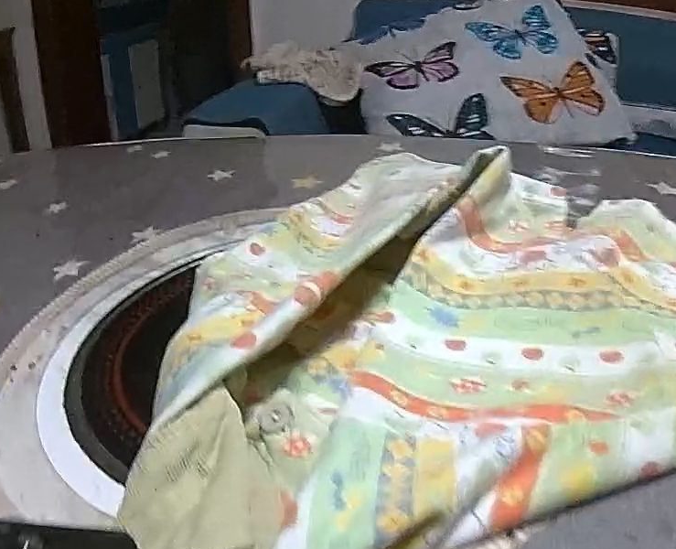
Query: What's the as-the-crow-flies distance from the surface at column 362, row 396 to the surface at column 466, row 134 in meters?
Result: Approx. 1.32 metres.
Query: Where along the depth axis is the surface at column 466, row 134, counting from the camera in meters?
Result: Approx. 1.48 metres.
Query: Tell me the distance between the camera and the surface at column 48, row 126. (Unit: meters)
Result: Approx. 2.42 metres.
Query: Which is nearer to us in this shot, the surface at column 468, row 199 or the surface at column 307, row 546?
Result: The surface at column 307, row 546.
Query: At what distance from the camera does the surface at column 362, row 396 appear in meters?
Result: Approx. 0.24 metres.
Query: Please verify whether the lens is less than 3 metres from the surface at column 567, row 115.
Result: Yes.
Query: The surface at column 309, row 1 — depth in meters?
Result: Approx. 1.99 metres.
